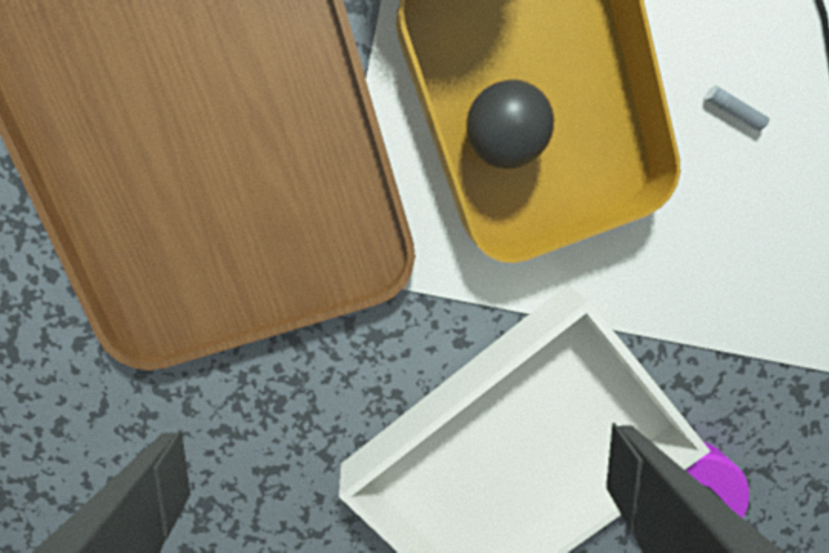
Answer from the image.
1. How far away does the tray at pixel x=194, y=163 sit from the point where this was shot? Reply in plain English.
About 37 centimetres from the camera.
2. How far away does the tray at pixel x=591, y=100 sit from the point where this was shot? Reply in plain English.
About 37 centimetres from the camera.
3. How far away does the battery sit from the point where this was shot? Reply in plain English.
About 37 centimetres from the camera.
